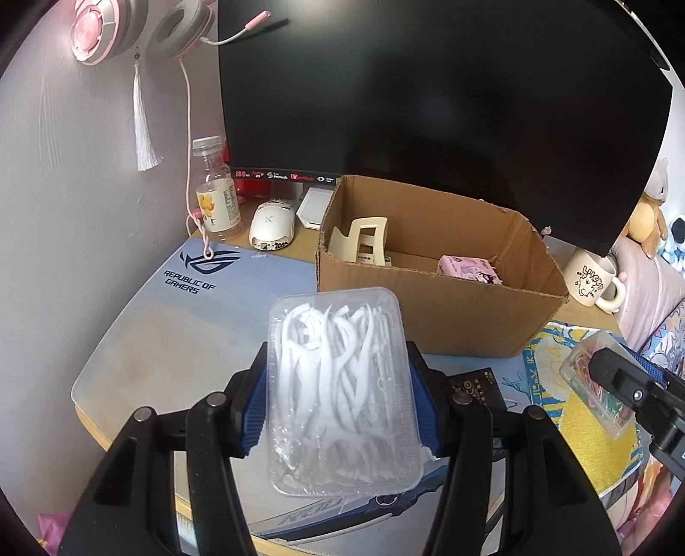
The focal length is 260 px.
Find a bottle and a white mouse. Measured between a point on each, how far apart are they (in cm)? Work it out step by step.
Bottle: at (217, 199), depth ≈ 31.4 cm
White mouse: at (272, 230), depth ≈ 34.1 cm
Difference across the image ≈ 8.3 cm
Depth difference = 34.1 - 31.4 = 2.7 cm
Total distance = sqrt(difference across the image^2 + depth difference^2) = sqrt(8.3^2 + 2.7^2) = 8.7 cm
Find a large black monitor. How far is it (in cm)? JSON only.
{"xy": [531, 107], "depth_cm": 17.8}
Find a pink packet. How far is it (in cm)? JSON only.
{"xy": [457, 267], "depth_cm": 27.3}
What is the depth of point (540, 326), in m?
0.188
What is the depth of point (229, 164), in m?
0.308
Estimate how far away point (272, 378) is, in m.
0.096
